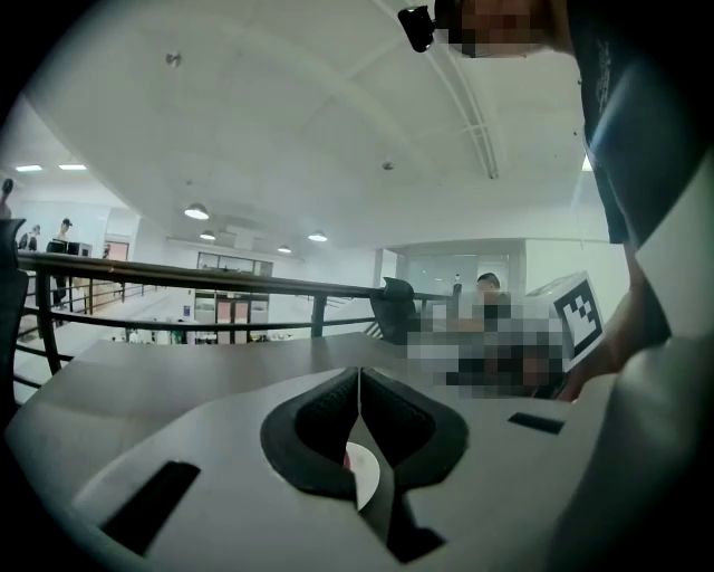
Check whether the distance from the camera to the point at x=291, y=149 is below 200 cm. No
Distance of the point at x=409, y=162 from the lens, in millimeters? Depth: 2822 mm.
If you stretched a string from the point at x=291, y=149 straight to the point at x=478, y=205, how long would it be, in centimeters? Close to 376.6 cm.
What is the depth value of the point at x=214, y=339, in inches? Maybe 210.6 in.
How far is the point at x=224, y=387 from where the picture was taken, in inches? It's about 12.3 in away.
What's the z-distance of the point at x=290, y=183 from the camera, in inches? Somewhere near 145.8 in.
